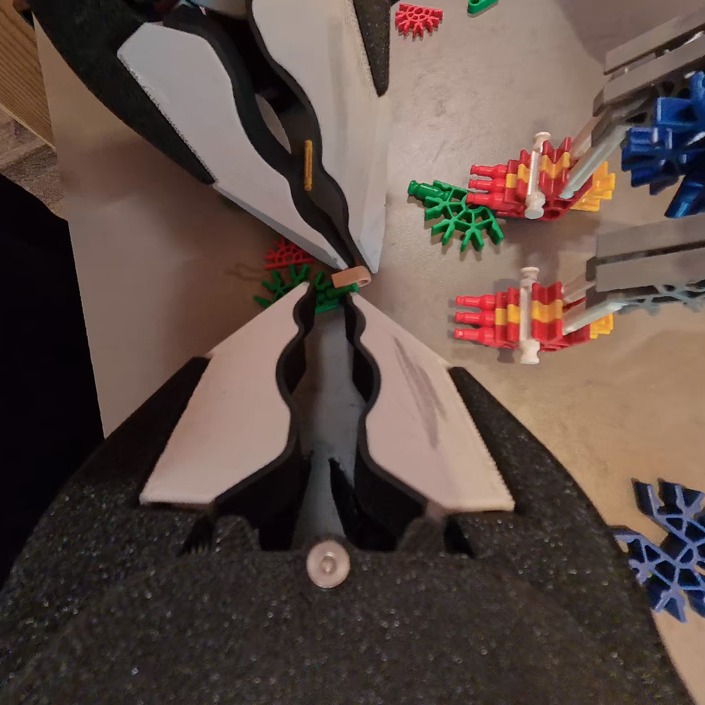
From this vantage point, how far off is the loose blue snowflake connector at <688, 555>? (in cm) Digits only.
12.3

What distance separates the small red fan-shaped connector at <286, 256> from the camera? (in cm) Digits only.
15.9

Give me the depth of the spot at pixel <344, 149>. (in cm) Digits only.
11.0

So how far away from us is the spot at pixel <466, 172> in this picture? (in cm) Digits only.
15.9

